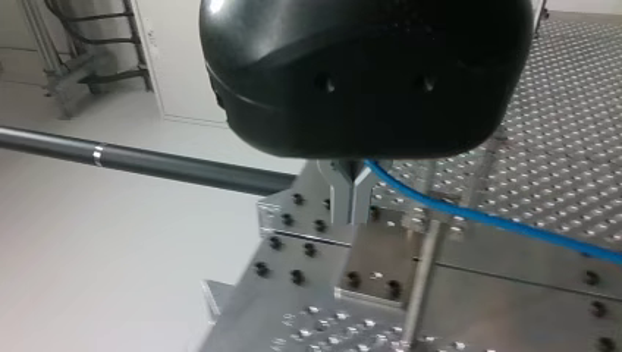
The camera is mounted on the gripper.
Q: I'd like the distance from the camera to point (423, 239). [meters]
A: Looking through the camera, point (423, 239) is about 0.369 m away.
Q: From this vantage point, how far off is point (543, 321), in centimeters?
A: Point (543, 321) is at a depth of 30.7 cm.
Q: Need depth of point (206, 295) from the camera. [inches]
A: Point (206, 295) has a depth from the camera of 14.3 in.
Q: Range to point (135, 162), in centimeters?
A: Point (135, 162) has a depth from the camera of 52.5 cm.
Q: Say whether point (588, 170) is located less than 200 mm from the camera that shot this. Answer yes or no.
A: no
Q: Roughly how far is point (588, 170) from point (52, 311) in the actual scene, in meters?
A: Taking depth into account, point (588, 170) and point (52, 311) are 1.284 m apart.
